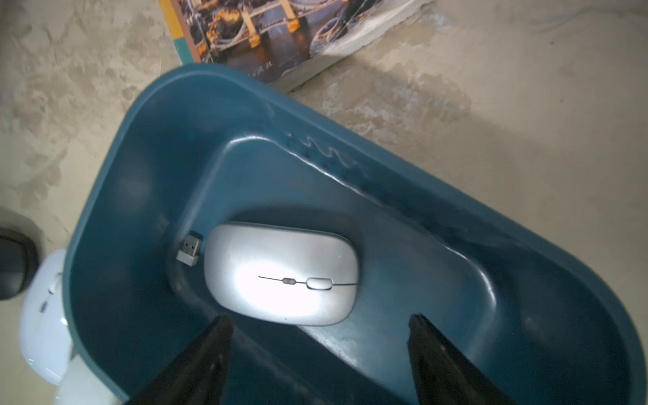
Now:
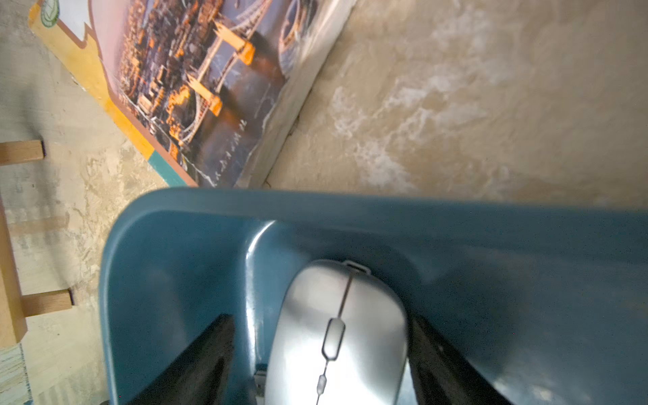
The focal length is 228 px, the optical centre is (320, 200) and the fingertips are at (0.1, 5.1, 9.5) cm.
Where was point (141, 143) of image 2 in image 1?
[173, 23]
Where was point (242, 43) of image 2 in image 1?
[293, 16]
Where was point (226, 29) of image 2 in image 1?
[287, 1]
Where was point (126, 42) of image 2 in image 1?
out of view
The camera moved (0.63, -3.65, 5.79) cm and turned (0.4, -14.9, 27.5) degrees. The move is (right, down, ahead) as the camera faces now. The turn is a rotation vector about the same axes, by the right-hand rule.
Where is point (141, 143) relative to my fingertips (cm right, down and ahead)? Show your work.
Same point in image 1: (173, 23)
Lens distortion: small, but non-square pixels can throw off triangulation
Estimated depth ≈ 15.3 cm
Right of the camera ≈ -12.0 cm
Down from the camera ≈ -3.5 cm
Offset = (right, down, depth) - fingertips = (-12.0, -3.5, 15.3) - (0.1, 5.1, 9.5) = (-12.1, -8.6, 5.8) cm
Between the fingers? no
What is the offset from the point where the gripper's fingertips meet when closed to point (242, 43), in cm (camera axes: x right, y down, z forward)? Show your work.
Same point in image 1: (293, 16)
Lens distortion: small, but non-square pixels can throw off triangulation
Estimated depth ≈ 10.9 cm
Right of the camera ≈ -3.7 cm
Down from the camera ≈ -7.0 cm
Offset = (right, down, depth) - fingertips = (-3.7, -7.0, 10.9) - (0.1, 5.1, 9.5) = (-3.8, -12.1, 1.4) cm
Between the fingers? no
